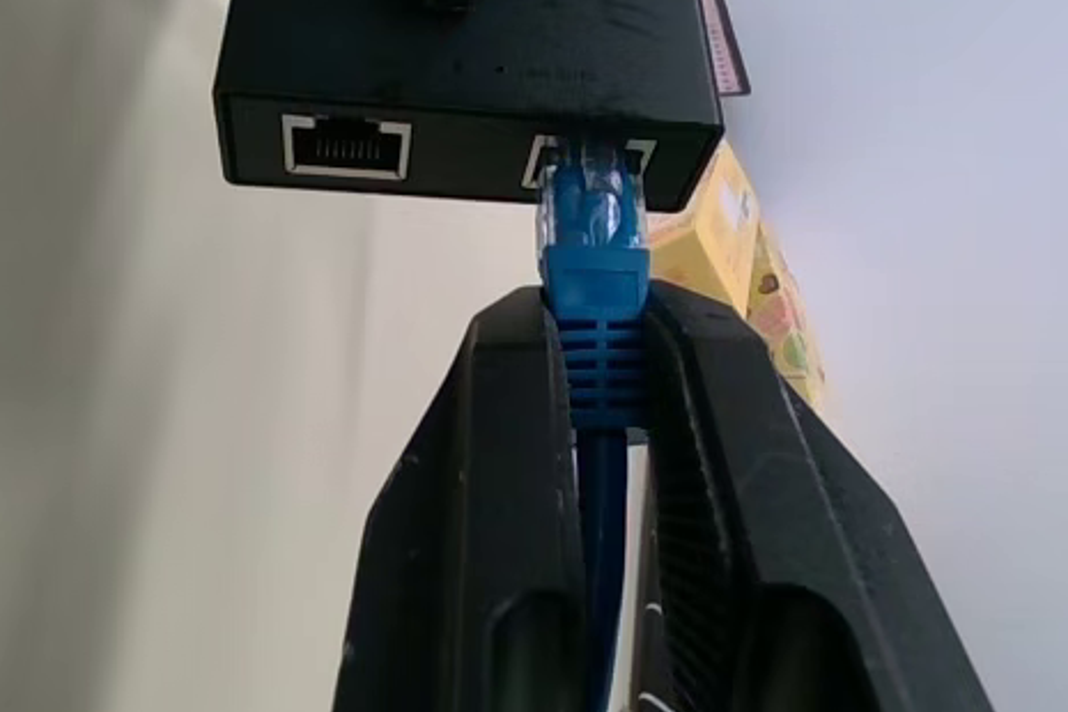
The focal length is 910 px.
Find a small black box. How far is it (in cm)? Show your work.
Pixel: (352, 88)
Endpoints: (233, 3), (703, 33)
Size in the image = √((703 - 233)² + (33 - 3)²) = 471 px
Physical size ≈ 6.0 cm
Distance = focal length × physical size / size in the image = 910 × 6.0 / 471 = 11.6 cm
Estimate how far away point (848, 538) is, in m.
0.062
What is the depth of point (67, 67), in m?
0.214
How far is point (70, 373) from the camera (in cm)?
18.4
